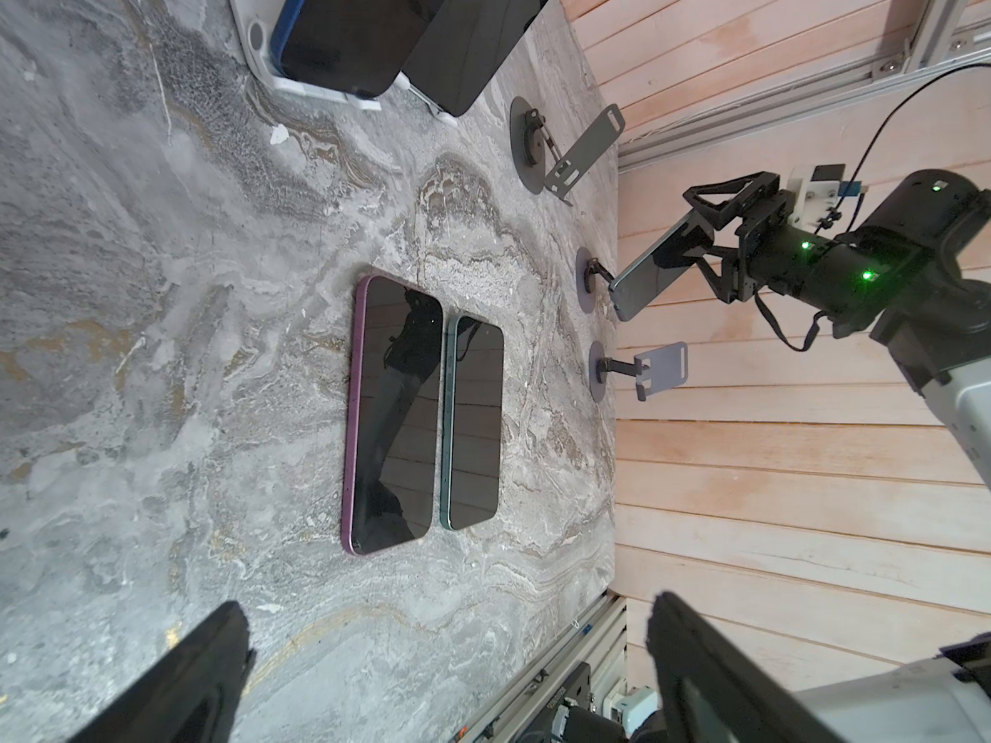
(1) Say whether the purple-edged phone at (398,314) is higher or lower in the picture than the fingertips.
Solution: higher
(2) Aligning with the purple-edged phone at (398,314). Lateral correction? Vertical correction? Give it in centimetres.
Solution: left by 2.6 and up by 0.8
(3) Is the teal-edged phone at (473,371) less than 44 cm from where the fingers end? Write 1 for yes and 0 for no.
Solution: 1
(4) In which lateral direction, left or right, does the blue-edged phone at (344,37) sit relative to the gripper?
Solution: left
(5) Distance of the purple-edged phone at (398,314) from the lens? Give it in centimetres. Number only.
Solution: 25.1
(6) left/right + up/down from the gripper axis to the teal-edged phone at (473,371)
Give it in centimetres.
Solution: right by 2.3 and down by 5.0
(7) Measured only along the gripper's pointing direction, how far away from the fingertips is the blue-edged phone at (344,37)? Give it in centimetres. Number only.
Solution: 16.4
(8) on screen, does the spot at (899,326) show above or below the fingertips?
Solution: above
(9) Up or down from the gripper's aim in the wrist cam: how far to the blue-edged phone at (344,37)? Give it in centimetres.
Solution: up by 13.0
